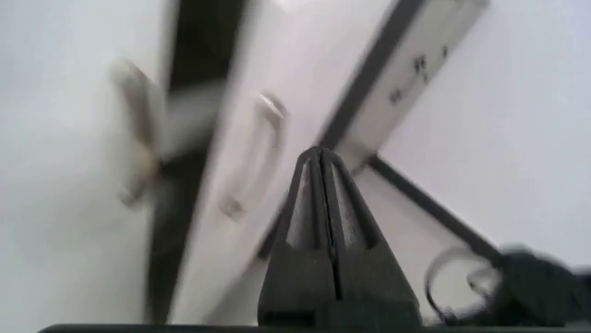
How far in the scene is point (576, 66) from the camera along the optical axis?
2.334 ft

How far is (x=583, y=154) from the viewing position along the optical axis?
0.79 m
